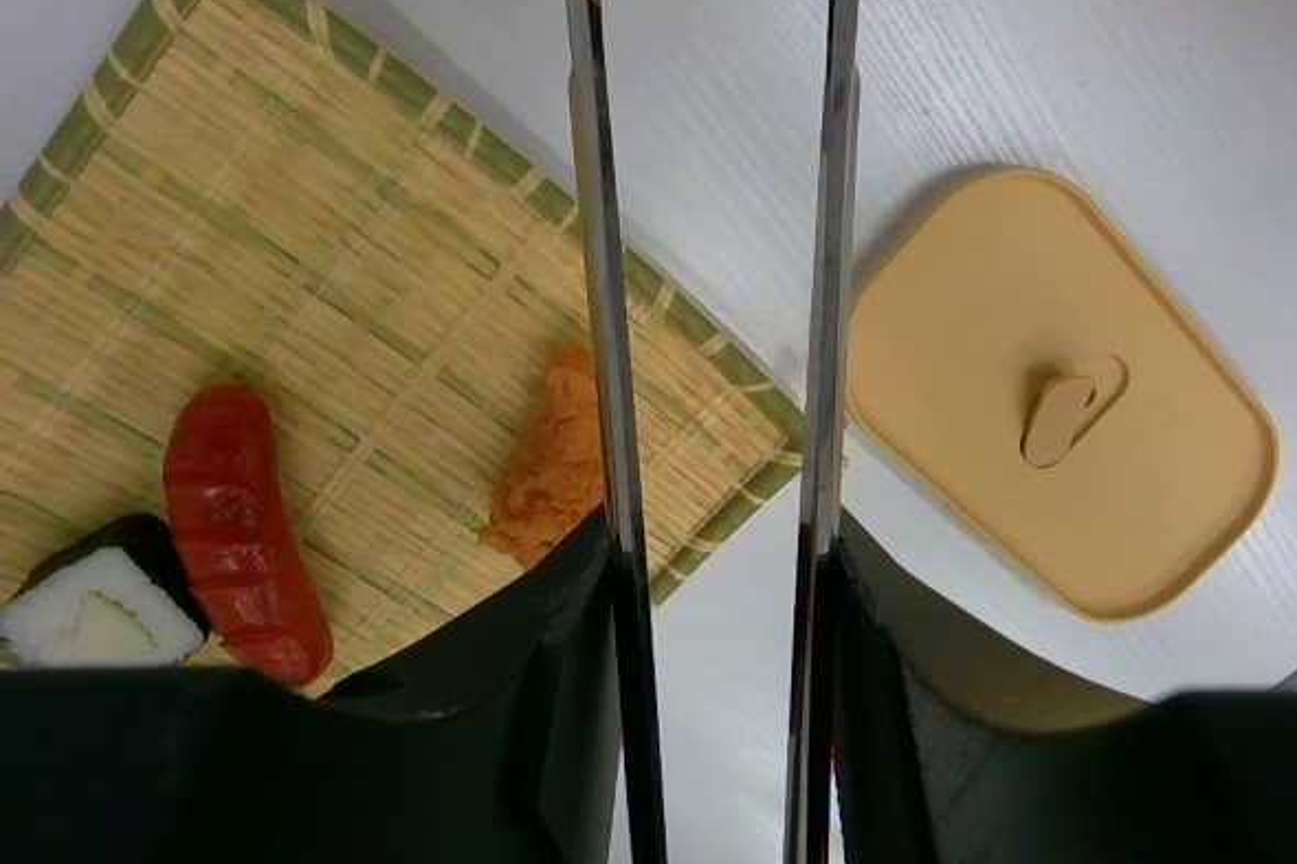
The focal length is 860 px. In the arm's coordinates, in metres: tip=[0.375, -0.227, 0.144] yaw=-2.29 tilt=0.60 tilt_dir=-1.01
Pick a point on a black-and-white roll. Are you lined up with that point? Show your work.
Black-and-white roll: pixel (89, 599)
Where the gripper would land if lowered vertically: (650, 363)
Error right in the image: about -0.157 m
Error up in the image: about -0.052 m
Image right, in the arm's axes = (cos(yaw), sin(yaw)) = (cos(-2.29), sin(-2.29)) = (-0.659, -0.752)
Image up, in the arm's axes = (-sin(yaw), cos(yaw)) = (0.752, -0.659)
Move = error right * image right + error up * image up = -0.157 * (-0.659, -0.752) + (-0.052) * (0.752, -0.659) = (0.064, 0.152) m
Goal = tip + move = (0.375, -0.227) + (0.064, 0.152) = (0.439, -0.075) m
Distance to move = sqrt(0.064^2 + 0.152^2) = 0.165 m
Lined up (within 0.02 m)? 0.165 >= 0.02, so no
